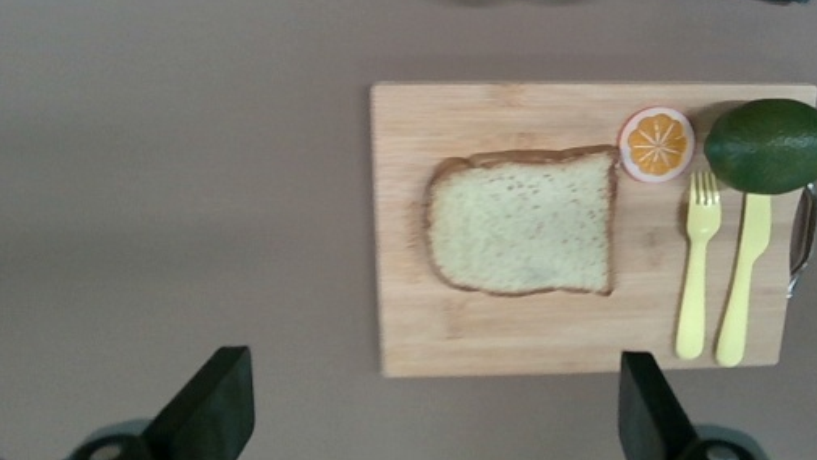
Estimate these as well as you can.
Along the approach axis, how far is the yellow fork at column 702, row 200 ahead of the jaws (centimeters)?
30.7 centimeters.
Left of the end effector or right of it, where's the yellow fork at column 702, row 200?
Right, as far as I can tell.
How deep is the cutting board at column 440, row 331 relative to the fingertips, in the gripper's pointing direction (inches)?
12.7 inches more.
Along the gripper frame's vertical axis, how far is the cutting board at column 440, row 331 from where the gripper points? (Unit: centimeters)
Shift 13.1 centimeters down.
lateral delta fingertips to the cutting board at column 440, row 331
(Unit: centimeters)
My estimate is 2.0 centimeters to the left.
